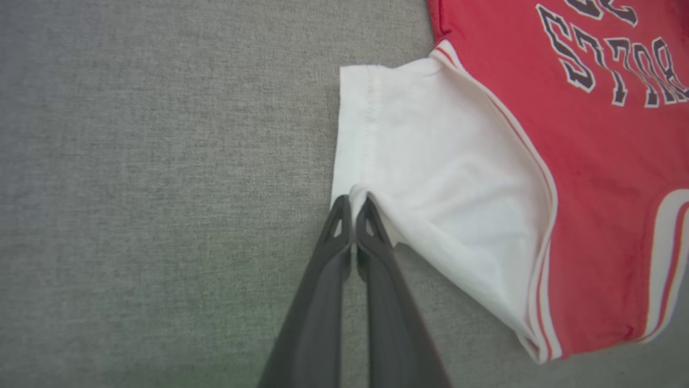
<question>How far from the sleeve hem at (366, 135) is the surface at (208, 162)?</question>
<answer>About 6.9 cm, straight-line.</answer>
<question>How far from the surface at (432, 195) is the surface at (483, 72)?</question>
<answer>About 8.2 cm, straight-line.</answer>
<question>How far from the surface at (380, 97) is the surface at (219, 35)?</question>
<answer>About 8.1 cm, straight-line.</answer>
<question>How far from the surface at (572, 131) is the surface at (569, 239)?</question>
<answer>About 6.4 cm, straight-line.</answer>
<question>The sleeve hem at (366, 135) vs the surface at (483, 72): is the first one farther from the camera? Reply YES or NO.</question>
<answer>NO</answer>
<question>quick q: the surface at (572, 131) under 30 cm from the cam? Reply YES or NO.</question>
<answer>YES</answer>
